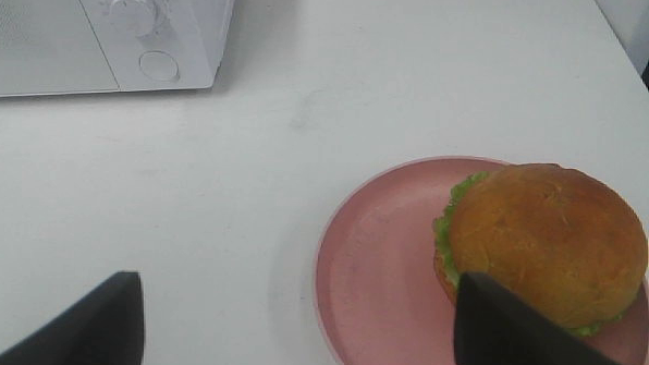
**Question:** Is the burger located at (546, 238) past the 100 mm mark from the gripper's fingertips when measured in a straight line?
Options: Yes | No
**Answer:** Yes

**Question:** The burger located at (546, 238) stays where it is. Does the round pink plate located at (382, 297) need to move up or down in the image to get there?
Options: up | down
**Answer:** up

**Question:** From the camera's view, to reach the round pink plate located at (382, 297), which way must the burger located at (546, 238) travel horizontally?
Options: right | left
**Answer:** left

**Question:** Along the gripper's pointing axis, does a displacement of 300 mm leave the fingertips short of the plane level with the round pink plate located at (382, 297)?
Options: No | Yes
**Answer:** No

